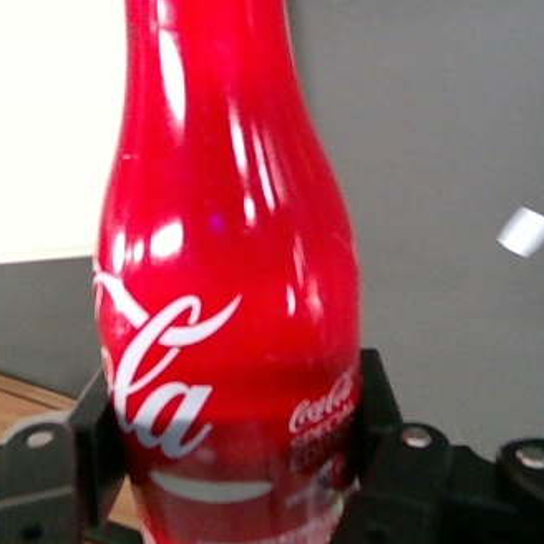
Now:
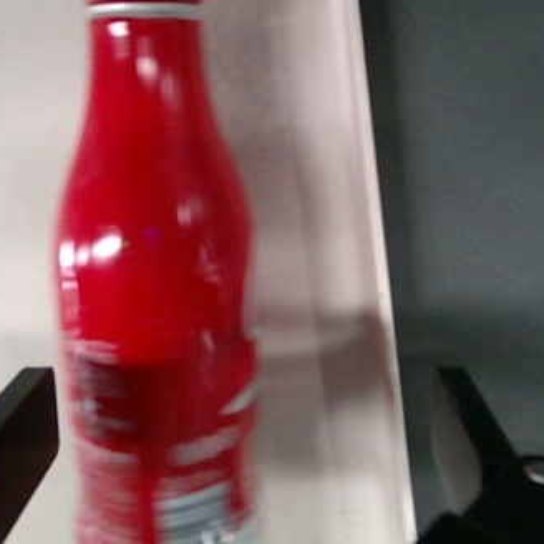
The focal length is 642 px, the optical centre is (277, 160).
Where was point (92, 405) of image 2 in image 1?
moved
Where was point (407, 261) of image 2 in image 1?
[303, 26]
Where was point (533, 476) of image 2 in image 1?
on the gripper
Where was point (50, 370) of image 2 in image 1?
on the gripper
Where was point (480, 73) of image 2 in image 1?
out of view
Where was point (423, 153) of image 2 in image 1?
out of view
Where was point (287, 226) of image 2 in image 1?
hidden
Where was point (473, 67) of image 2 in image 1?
out of view
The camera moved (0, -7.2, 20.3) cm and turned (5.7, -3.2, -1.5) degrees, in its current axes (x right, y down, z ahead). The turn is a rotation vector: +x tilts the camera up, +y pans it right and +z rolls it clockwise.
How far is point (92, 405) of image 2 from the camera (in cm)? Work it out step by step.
Match in image 1: it moved, so can't triangulate
Depth by eye: about 15.7 cm
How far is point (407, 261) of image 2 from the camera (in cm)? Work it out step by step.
Match in image 1: (303, 26)
Lens distortion: small
With the camera's turn undone = (303, 26) rotated by (-5.7, 3.2, 1.5) degrees = (341, 92)
Parallax in y = 92 - 261 = -169 px
Pixels from centre = 92 - 160 = -68 px
Depth = (focal length * move down - pixels from centre * move ahead) / parallax = (642 * (-7.2) - (-68) * 20.3) / (-169) = (-4622.4 - (-1380.4)) / (-169) = -3242 / (-169) = 19.2 cm
